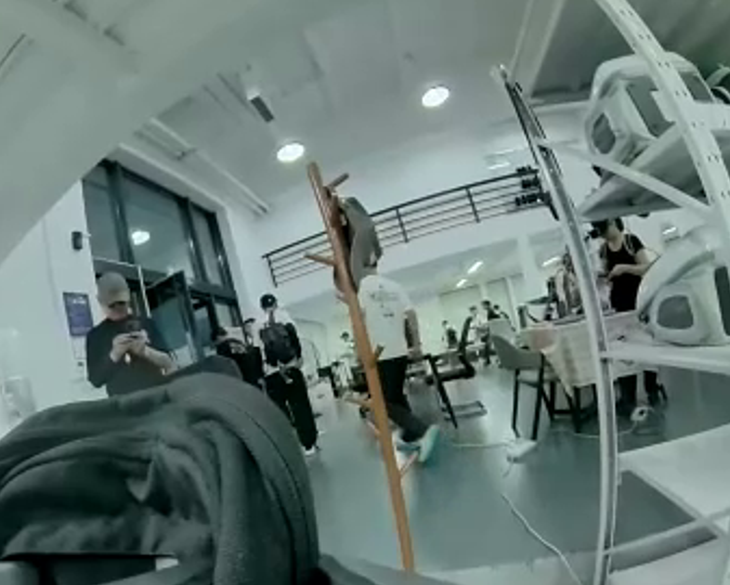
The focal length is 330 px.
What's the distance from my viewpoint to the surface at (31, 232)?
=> ~2.07 meters
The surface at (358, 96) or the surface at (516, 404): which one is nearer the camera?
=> the surface at (516, 404)
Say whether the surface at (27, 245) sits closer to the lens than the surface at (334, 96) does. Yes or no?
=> yes
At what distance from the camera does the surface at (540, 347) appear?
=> ~2.26 meters
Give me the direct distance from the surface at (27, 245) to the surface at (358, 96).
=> ~5.38 meters
